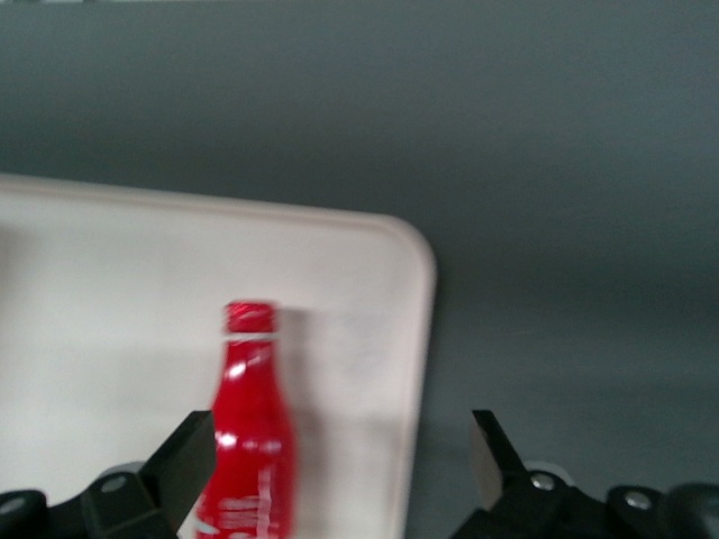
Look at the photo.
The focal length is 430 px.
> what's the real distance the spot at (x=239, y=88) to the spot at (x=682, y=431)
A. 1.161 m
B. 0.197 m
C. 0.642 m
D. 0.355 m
D
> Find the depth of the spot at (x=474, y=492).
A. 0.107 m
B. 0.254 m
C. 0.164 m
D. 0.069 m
B
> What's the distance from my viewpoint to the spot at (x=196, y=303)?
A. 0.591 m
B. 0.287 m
B
